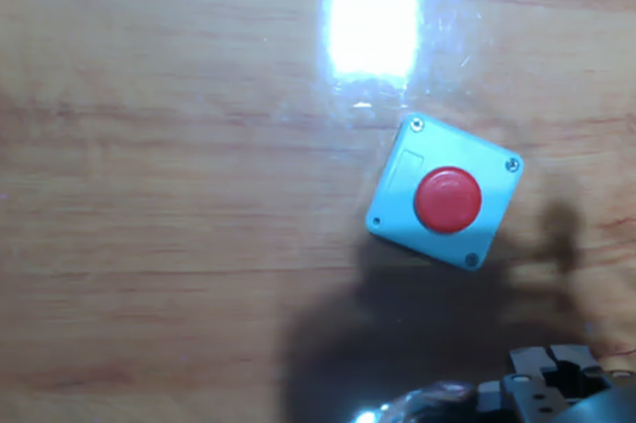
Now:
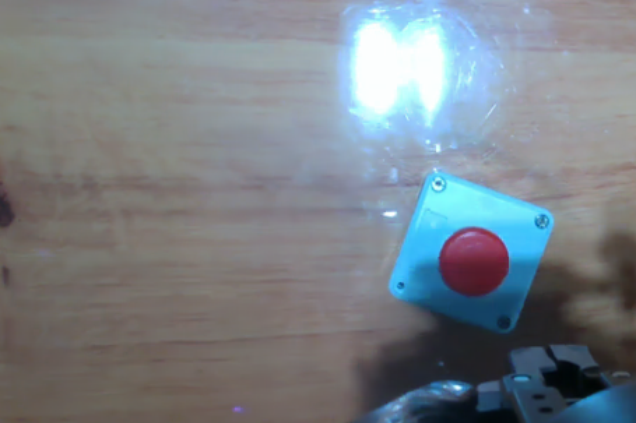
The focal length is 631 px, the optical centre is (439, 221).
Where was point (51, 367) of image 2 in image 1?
[21, 293]
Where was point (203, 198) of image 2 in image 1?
[180, 131]
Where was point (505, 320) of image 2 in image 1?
[473, 258]
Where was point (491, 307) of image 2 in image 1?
[461, 245]
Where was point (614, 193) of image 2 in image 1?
[578, 145]
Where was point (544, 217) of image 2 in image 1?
[514, 161]
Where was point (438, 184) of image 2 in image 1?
[416, 125]
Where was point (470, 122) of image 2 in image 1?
[446, 69]
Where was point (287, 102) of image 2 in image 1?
[267, 39]
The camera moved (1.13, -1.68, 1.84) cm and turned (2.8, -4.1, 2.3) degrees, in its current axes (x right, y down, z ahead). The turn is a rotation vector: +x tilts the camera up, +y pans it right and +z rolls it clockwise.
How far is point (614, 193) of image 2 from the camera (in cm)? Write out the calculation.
Match in image 1: (578, 145)
Lens distortion: small
Corrected for the turn = (578, 145) rotated by (-2.8, 4.1, -2.3) degrees = (623, 169)
Shift in y = 169 - 193 = -24 px
Pixels from centre = 169 - 221 = -52 px
Depth = (focal length · move down - pixels from centre · move ahead) / shift = (631 · (-1.68) - (-52) · 1.84) / (-24) = (-1060.08 - (-95.68)) / (-24) = -964.4 / (-24) = 40.2 cm
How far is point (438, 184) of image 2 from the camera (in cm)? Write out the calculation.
Match in image 1: (416, 125)
Lens distortion: small
Corrected for the turn = (416, 125) rotated by (-2.8, 4.1, -2.3) degrees = (458, 156)
Shift in y = 156 - 184 = -28 px
Pixels from centre = 156 - 221 = -65 px
Depth = (focal length · move down - pixels from centre · move ahead) / shift = (631 · (-1.68) - (-65) · 1.84) / (-28) = (-1060.08 - (-119.6)) / (-28) = -940.48 / (-28) = 33.6 cm
